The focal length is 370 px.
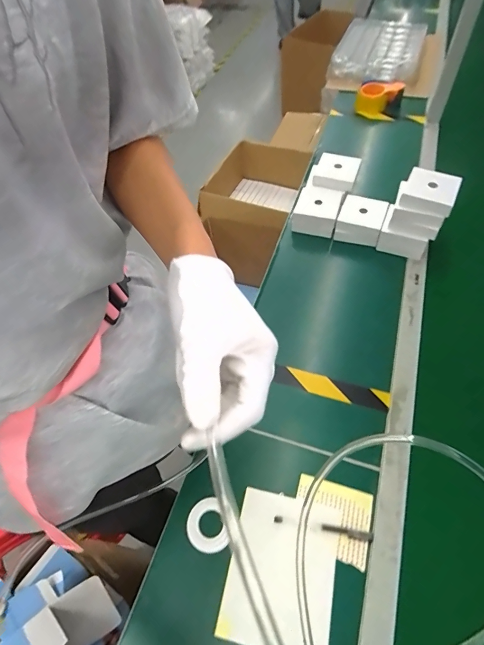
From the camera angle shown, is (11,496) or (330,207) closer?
(11,496)

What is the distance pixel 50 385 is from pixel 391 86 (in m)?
1.579

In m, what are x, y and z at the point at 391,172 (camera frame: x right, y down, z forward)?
(0.564, -0.564, 1.397)

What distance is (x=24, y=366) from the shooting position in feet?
1.045

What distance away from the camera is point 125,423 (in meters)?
0.410

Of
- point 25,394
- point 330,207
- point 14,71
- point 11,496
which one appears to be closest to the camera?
point 14,71

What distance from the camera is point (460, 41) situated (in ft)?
3.850

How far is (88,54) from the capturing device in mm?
261

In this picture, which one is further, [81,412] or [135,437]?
[135,437]

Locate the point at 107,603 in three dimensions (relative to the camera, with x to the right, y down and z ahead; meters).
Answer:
(-0.225, 0.468, 0.619)

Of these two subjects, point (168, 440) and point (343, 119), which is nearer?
point (168, 440)

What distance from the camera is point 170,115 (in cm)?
37.6

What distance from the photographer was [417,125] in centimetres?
126.0

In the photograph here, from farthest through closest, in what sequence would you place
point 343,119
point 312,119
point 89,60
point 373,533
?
point 312,119, point 343,119, point 373,533, point 89,60

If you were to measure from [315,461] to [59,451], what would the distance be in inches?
15.81

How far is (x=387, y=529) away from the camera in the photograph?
1.838 feet

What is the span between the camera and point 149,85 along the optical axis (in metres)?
0.347

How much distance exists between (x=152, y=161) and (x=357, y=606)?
61.5cm

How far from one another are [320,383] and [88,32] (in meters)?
0.594

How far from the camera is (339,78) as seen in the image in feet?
4.870

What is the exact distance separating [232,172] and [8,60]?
1998 millimetres

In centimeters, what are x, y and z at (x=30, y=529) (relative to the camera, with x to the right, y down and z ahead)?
(-23.0, 22.5, 40.3)

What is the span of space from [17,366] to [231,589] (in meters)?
0.434
